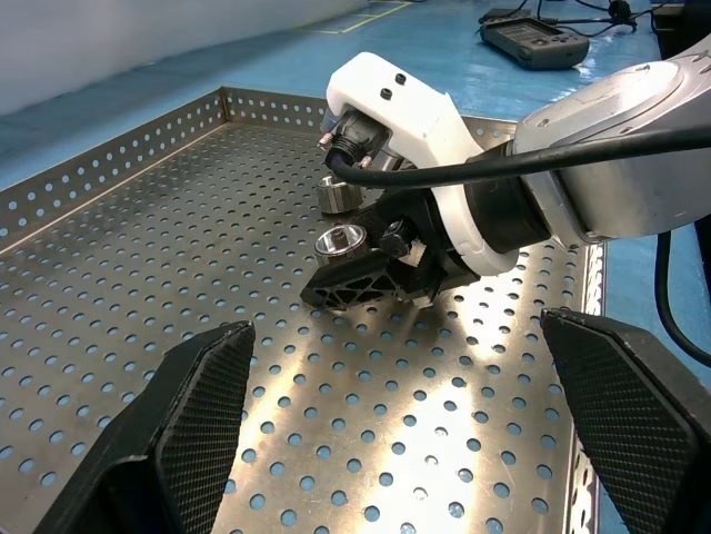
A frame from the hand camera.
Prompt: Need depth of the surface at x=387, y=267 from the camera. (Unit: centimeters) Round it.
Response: The depth is 21 centimeters.

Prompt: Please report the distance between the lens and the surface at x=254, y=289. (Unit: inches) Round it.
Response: Looks like 10 inches.

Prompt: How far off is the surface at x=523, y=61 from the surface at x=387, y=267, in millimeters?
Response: roughly 522 millimeters

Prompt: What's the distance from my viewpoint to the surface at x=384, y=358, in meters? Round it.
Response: Roughly 0.22 meters from the viewpoint.

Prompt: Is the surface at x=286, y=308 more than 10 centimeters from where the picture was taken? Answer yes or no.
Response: Yes.

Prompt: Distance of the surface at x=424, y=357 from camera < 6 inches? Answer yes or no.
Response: No.

